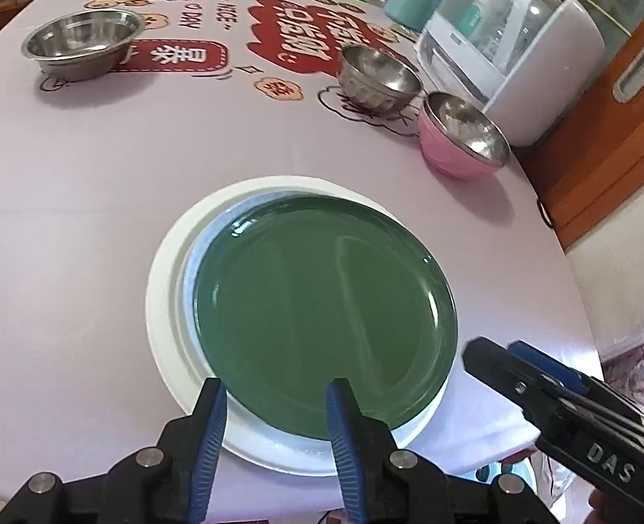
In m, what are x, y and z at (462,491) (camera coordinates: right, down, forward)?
(0.034, 0.051, 0.067)

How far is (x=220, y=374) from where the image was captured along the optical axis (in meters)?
0.19

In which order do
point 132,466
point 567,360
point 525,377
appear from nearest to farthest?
point 132,466
point 525,377
point 567,360

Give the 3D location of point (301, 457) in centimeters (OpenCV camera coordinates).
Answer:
(-0.9, 11.3, 19.1)

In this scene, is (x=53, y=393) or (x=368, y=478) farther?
(x=53, y=393)

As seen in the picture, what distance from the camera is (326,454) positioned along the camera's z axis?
196 mm

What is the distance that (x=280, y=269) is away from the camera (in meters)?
0.24

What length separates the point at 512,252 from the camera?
0.40 metres

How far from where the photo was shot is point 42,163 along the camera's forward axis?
246 millimetres

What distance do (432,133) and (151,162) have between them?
11.27 inches

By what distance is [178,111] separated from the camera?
12.89 inches

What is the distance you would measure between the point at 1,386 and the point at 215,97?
13.36 inches

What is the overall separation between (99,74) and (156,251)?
259 millimetres

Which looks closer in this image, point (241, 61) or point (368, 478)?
point (368, 478)

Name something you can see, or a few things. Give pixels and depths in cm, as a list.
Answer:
- wider steel bowl (84, 41): 33.2 cm
- white plate (179, 323): 20.5 cm
- green plate (324, 311): 23.3 cm
- table (7, 228): 20.6 cm
- pink bowl (461, 145): 35.5 cm
- small steel bowl (378, 83): 37.2 cm

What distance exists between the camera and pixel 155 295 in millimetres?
210

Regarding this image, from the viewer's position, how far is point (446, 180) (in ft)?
1.36

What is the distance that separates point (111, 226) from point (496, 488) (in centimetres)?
27.6
